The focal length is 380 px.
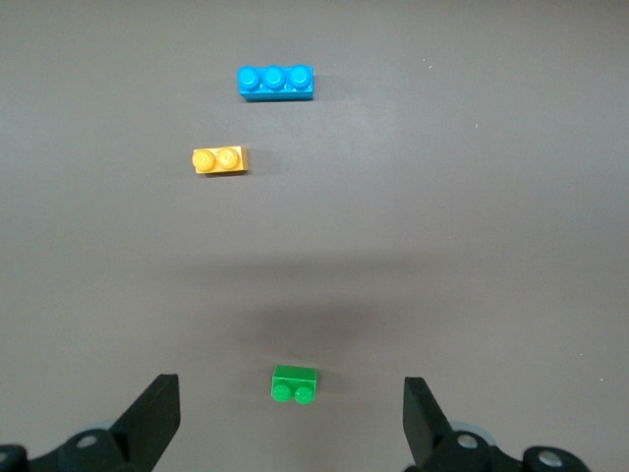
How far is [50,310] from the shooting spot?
1.870 ft

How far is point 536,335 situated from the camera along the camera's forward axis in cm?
57.3

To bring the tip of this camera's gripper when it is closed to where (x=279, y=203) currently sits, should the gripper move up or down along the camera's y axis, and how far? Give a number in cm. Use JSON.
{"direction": "up", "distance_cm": 11.5}

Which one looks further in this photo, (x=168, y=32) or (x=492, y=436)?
(x=492, y=436)

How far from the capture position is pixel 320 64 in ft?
1.684

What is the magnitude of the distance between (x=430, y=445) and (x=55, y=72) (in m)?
0.632

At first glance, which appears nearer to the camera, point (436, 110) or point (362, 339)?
point (436, 110)

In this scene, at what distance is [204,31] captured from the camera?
1.663ft

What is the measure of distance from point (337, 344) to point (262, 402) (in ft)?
0.496

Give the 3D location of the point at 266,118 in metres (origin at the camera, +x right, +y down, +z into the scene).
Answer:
(-0.070, -0.168, 0.525)

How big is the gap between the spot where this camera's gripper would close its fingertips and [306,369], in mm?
434

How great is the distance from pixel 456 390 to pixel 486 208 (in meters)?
0.284

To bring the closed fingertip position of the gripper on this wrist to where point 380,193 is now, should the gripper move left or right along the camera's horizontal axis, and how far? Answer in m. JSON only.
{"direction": "right", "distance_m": 0.100}

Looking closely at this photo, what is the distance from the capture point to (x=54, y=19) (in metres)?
0.505

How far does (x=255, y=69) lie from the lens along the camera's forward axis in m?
0.476

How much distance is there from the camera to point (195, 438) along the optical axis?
1.983 feet

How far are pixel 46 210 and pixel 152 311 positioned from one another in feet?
0.685

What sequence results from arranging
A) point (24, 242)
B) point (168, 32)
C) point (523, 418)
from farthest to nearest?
1. point (523, 418)
2. point (24, 242)
3. point (168, 32)

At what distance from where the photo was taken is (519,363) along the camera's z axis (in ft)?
1.904

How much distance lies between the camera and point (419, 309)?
56.7 cm

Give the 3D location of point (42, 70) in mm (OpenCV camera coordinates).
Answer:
(-375, -232, 515)

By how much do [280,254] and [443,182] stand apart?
25.4cm

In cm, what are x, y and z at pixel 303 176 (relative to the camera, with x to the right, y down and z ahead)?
(-2.0, -9.0, 53.7)

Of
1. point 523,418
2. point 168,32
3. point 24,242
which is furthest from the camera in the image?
point 523,418

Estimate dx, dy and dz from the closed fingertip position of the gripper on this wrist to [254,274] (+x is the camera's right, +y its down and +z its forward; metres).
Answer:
(-0.083, -0.012, 0.396)

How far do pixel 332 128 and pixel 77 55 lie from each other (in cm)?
36.0

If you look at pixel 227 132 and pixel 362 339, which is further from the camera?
pixel 362 339
